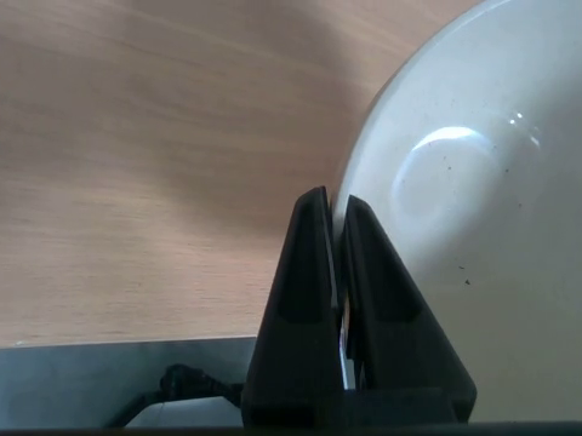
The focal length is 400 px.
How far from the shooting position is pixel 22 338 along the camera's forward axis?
140 millimetres

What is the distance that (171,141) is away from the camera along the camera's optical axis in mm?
171

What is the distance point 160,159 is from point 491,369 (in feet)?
0.516

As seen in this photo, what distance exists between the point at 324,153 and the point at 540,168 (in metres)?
0.097

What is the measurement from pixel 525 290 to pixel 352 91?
0.423ft

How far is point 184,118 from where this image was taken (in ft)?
0.571

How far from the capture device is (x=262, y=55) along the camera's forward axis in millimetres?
189

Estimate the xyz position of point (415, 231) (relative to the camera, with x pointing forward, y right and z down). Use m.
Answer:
(0.159, 0.050, 0.006)

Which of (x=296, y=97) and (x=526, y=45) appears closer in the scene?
(x=526, y=45)

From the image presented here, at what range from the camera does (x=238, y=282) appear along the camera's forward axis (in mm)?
183

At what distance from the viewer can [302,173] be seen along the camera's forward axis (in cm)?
19.8

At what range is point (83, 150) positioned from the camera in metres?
0.157

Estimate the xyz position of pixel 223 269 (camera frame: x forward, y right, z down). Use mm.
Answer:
(179, -30, 23)

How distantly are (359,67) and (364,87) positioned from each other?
0.012m

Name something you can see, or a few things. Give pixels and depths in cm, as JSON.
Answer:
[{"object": "bowl", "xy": [524, 207], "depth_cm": 16.1}]

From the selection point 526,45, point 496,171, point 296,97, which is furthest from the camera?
point 296,97

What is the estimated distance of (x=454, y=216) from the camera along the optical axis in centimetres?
16.1

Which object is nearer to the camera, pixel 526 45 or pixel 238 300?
pixel 526 45
